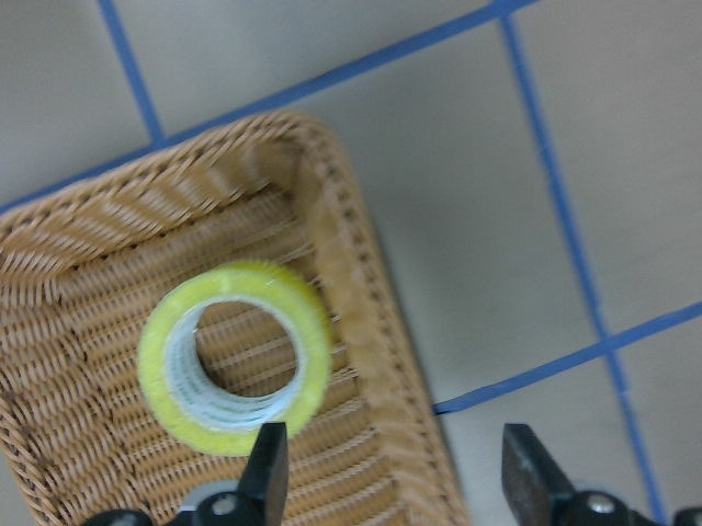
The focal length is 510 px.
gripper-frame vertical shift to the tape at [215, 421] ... Down 6.0 cm
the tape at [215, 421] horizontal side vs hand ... Left
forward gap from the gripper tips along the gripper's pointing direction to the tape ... 15.9 cm
